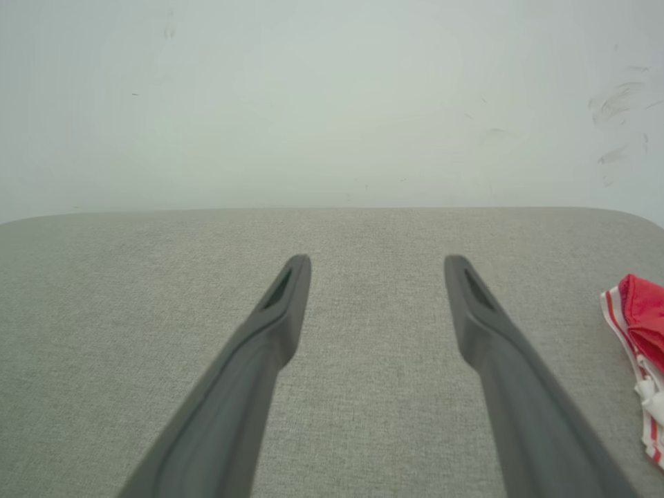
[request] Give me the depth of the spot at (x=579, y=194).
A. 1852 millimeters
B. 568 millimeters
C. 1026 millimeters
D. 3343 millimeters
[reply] B
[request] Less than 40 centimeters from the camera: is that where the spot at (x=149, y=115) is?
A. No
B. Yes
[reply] A
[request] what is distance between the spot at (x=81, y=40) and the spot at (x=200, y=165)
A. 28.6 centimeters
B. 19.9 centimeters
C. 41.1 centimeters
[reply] A
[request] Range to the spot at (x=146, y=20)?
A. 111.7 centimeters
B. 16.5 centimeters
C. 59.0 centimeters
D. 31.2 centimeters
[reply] C
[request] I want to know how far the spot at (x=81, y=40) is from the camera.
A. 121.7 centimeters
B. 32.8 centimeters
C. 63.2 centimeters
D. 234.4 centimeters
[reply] C
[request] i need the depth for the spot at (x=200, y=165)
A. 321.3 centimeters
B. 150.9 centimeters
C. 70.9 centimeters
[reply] C
